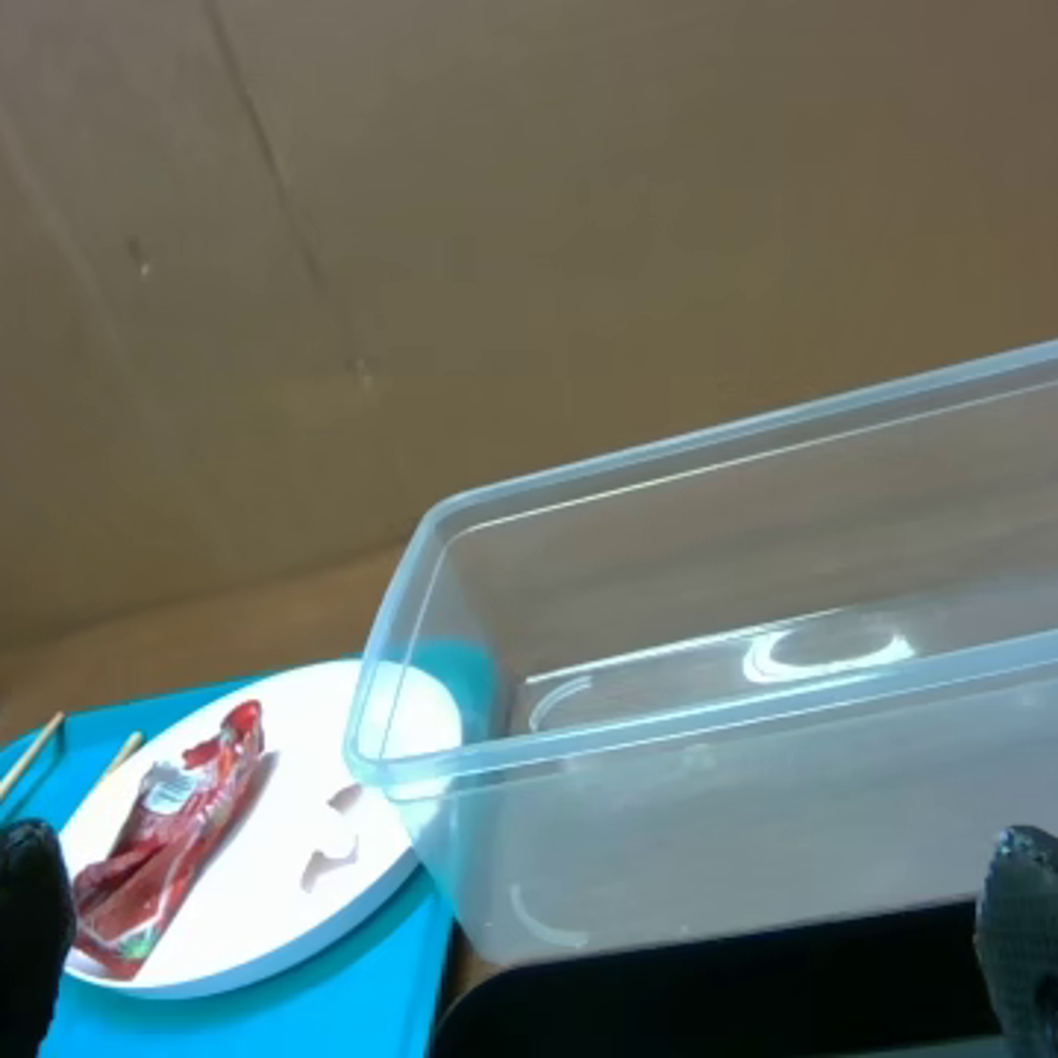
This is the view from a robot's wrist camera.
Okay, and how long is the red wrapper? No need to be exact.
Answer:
Around 5 in, longest side.
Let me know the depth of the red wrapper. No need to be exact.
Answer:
The camera is 15 in from the red wrapper.
